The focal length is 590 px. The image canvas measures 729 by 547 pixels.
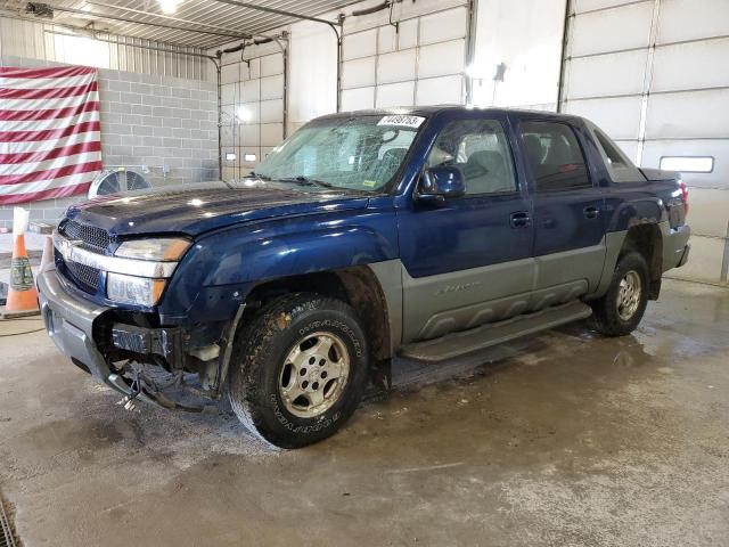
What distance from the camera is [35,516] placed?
2.41 meters

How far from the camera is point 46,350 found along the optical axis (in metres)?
4.45

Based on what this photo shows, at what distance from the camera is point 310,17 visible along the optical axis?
12.6m

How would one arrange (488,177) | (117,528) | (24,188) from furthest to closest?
(24,188) > (488,177) > (117,528)

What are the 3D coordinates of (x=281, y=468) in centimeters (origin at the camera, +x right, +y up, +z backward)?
(-39, -93, -281)

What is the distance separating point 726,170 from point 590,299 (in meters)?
4.61

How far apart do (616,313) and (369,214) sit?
9.29 feet

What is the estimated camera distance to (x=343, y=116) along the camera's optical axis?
396cm

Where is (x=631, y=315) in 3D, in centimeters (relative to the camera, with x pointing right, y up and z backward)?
(228, -36, -503)

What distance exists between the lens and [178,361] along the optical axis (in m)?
2.53

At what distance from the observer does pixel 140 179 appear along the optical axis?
30.1 feet

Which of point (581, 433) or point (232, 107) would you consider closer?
point (581, 433)

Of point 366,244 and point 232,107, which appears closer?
point 366,244

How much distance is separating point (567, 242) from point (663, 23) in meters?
5.75

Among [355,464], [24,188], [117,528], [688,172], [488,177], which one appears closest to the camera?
[117,528]

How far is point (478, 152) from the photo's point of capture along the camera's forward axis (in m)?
3.65

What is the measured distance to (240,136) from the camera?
16.3 m

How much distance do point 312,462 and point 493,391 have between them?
1.46m

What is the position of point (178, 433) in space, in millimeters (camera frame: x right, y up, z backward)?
(-1007, -866, -3184)

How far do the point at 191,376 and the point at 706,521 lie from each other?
300 centimetres

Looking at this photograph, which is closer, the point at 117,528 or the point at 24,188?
the point at 117,528

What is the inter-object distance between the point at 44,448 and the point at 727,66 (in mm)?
8515

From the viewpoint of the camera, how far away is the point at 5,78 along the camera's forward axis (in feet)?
33.0
